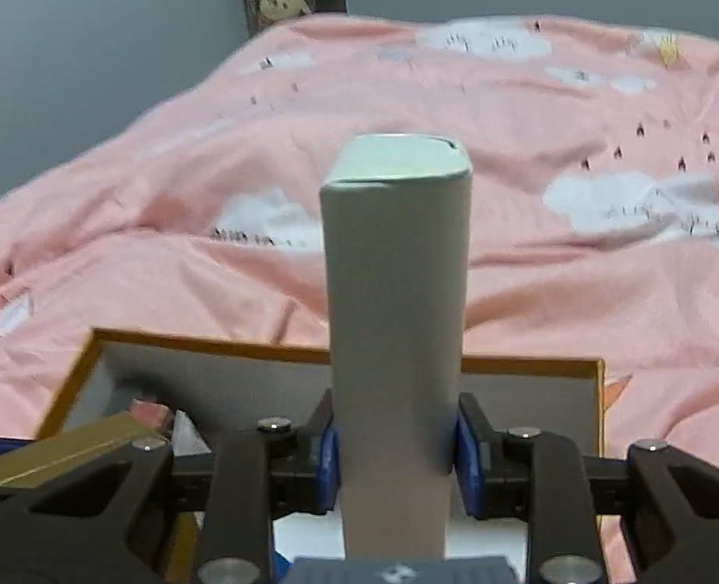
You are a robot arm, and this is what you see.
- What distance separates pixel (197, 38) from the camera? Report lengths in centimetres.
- About 194.4 centimetres.
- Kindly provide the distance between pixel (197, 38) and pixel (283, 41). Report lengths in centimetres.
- About 104.2 centimetres apart.
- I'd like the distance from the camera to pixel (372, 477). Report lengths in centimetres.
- Somewhere near 11.9 centimetres.
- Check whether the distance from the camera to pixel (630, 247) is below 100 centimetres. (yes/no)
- Yes.
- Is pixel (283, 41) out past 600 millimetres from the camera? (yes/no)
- Yes.
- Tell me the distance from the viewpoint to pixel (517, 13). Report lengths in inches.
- Estimated at 72.3 inches.
